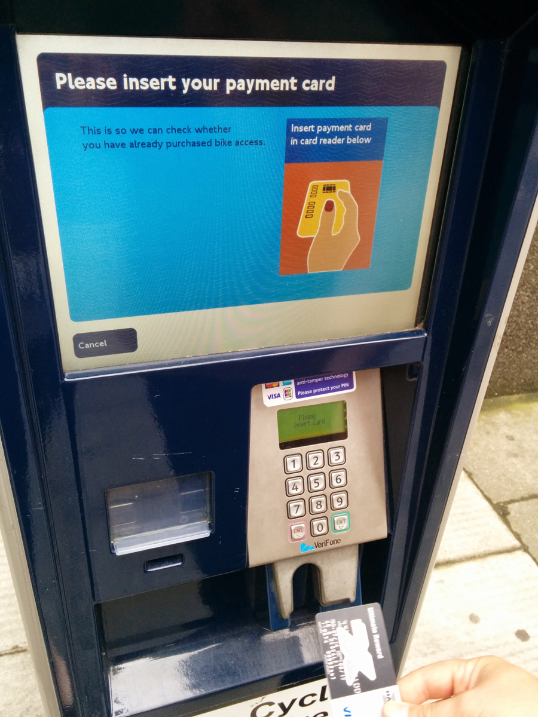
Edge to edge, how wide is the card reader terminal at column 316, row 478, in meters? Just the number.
0.123
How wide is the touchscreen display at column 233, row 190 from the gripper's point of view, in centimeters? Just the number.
30.5
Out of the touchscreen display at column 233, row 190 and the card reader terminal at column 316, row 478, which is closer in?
touchscreen display
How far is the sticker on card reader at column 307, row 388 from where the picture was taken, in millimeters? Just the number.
801
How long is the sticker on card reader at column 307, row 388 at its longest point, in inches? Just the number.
3.2
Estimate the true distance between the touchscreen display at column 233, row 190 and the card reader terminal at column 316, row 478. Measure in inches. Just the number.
11.2
